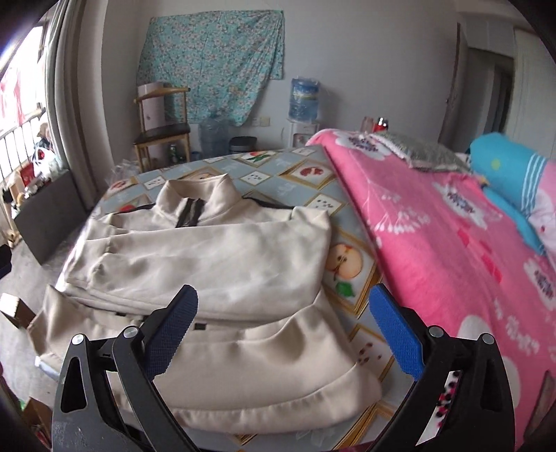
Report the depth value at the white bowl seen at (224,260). I don't see the white bowl anywhere in the frame.
Where in the image do you see a pink flowered blanket, and how far from the camera (in millimeters)? (451,243), 318 mm
